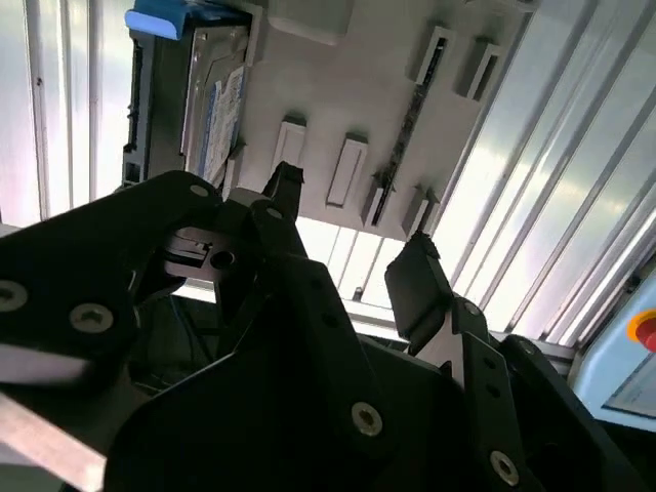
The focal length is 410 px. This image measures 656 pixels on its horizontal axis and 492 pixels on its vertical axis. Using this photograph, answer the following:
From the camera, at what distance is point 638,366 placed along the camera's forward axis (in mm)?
386

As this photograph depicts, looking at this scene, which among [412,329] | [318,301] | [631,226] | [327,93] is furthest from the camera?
[631,226]

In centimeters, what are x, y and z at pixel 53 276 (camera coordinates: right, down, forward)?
(-4.3, 0.5, 6.3)

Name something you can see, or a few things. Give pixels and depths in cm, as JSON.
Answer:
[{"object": "disk", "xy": [210, 103], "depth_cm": 18.1}]

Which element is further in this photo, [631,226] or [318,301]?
[631,226]

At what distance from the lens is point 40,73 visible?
0.286 m

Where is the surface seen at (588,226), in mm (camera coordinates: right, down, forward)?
(228, -16, 350)

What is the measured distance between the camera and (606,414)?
421 millimetres

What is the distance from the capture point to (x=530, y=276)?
0.375 meters

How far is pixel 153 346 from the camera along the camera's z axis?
4.679ft

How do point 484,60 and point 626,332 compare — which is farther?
point 626,332

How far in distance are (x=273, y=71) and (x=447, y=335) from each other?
0.761 ft

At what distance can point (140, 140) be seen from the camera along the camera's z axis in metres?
0.156

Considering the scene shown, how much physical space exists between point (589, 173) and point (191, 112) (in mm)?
318

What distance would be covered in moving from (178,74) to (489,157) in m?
0.253

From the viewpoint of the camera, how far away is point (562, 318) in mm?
398

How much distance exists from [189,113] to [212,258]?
3.06 inches

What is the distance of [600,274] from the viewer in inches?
14.72
